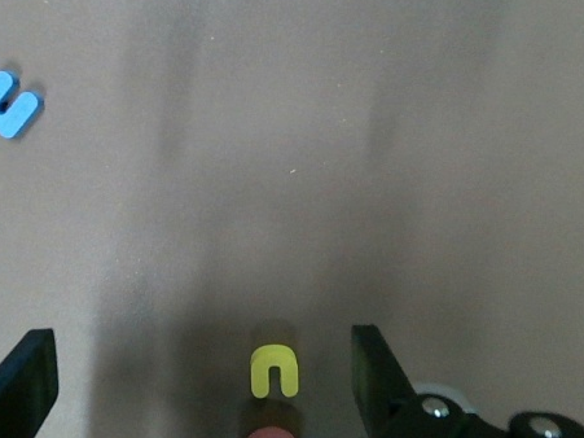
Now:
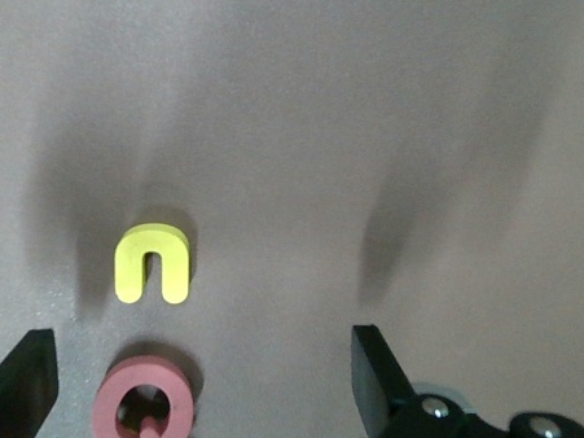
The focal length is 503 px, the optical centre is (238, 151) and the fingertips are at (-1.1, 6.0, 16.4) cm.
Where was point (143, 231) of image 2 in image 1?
[268, 353]
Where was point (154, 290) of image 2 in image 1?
[276, 389]
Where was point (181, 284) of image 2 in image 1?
[294, 384]
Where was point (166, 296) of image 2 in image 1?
[284, 392]
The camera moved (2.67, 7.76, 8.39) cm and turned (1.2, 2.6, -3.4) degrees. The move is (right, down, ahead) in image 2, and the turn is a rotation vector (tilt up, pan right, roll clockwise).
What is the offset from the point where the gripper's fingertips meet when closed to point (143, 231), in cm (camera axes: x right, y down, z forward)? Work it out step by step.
Match in image 1: (268, 353)
Lens distortion: small
Without the rotation = (268, 353) rotated by (-1.2, -2.6, 3.4) degrees = (233, 366)
Shift in y = 366 − 231 = 135 px
Pixels from centre = 366 − 151 = 215 px
Depth = (focal length × move down − pixels from centre × move ahead) / shift = (503 × 7.76 − 215 × 8.39) / 135 = (3903.28 − 1803.85) / 135 = 2099.43 / 135 = 15.6 cm
Right of the camera = (x − centre x) × depth / focal length = (143 − 238) × 15.6 / 503 = -2.9 cm
Down from the camera = (y − centre y) × depth / focal length = (231 − 151) × 15.6 / 503 = 2.5 cm
From the fingertips = (right, down, depth) − fingertips = (-2.9, 2.5, 15.6) − (-1.1, 6.0, 16.4) = (-1.8, -3.5, -0.8) cm
Between the fingers? no
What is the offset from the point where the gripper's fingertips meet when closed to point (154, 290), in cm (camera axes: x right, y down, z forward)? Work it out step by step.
Match in image 1: (276, 389)
Lens distortion: small
Without the rotation = (276, 389) rotated by (-1.2, -2.6, 3.4) degrees = (239, 403)
Shift in y = 403 − 290 = 113 px
Pixels from centre = 403 − 151 = 252 px
Depth = (focal length × move down − pixels from centre × move ahead) / shift = (503 × 7.76 − 252 × 8.39) / 113 = (3903.28 − 2114.28) / 113 = 1789 / 113 = 15.8 cm
Right of the camera = (x − centre x) × depth / focal length = (154 − 238) × 15.8 / 503 = -2.6 cm
Down from the camera = (y − centre y) × depth / focal length = (290 − 151) × 15.8 / 503 = 4.4 cm
From the fingertips = (right, down, depth) − fingertips = (-2.6, 4.4, 15.8) − (-1.1, 6.0, 16.4) = (-1.5, -1.6, -0.6) cm
Between the fingers? maybe
